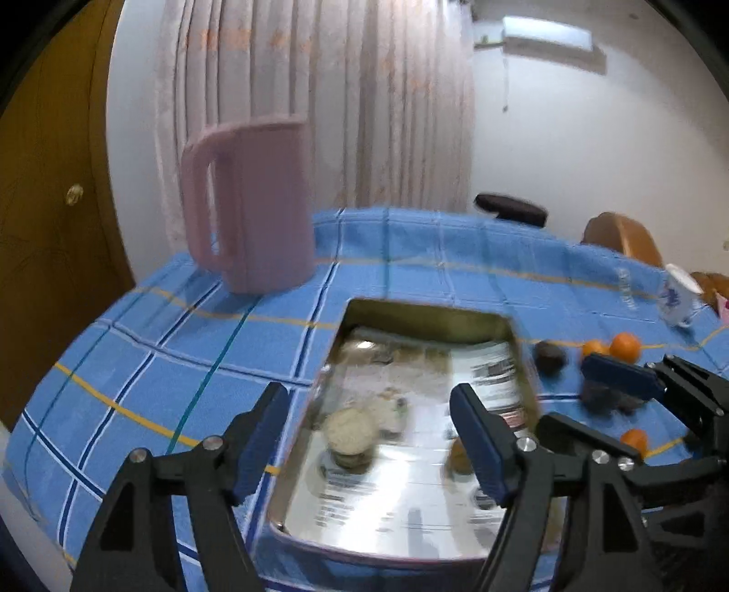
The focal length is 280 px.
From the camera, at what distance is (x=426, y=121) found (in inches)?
59.29

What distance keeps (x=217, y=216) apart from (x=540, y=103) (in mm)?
2741

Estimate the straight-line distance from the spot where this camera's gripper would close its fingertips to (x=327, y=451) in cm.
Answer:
7.4

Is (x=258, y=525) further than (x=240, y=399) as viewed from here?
No

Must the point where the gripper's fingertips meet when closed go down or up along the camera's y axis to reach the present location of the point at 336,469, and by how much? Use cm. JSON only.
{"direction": "down", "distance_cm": 6.5}

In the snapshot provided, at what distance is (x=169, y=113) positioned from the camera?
0.47 m

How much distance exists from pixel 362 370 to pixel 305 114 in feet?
3.58

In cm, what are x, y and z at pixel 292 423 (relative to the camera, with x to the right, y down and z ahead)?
(-5.4, 8.0, 18.8)

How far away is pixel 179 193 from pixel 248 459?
2.797 ft

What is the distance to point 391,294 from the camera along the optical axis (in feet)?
1.11

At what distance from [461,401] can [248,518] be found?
0.14m

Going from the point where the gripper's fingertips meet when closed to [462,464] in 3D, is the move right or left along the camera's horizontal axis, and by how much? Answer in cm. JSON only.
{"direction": "right", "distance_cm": 6.1}

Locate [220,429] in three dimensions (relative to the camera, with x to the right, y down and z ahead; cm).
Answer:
(-10.7, 8.4, 17.3)

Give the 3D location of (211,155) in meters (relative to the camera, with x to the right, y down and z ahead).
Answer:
(-0.150, -0.152, 0.207)

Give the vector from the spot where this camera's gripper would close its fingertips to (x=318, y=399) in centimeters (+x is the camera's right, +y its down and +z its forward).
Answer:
(-3.2, 2.2, 5.0)

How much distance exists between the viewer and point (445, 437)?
0.594 feet

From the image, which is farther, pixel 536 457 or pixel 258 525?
pixel 258 525

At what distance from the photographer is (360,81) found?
3.223 feet

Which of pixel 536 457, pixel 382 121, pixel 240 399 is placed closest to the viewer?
pixel 536 457

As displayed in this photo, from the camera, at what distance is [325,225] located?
43.6cm

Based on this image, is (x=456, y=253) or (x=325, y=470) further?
(x=456, y=253)

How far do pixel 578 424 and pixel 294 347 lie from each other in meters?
0.23

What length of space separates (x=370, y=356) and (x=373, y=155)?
1.30 meters

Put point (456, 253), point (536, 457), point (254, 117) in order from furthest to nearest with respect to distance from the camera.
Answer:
point (254, 117) → point (456, 253) → point (536, 457)

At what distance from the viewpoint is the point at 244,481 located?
0.214 feet

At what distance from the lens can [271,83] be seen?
2.252 ft

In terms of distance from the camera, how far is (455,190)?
7.098 feet
